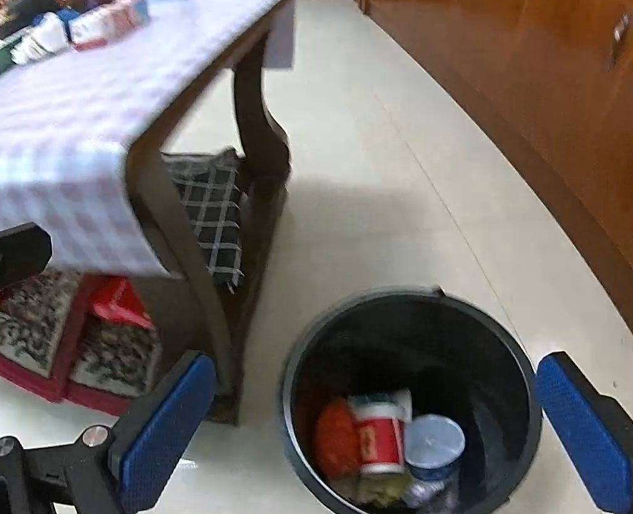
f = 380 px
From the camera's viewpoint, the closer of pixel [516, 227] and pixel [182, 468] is pixel [182, 468].
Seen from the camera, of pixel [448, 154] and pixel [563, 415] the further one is pixel [448, 154].
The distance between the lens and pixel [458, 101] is 45.3 in.
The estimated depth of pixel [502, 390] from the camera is 13.6 in.
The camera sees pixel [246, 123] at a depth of 25.6 in.
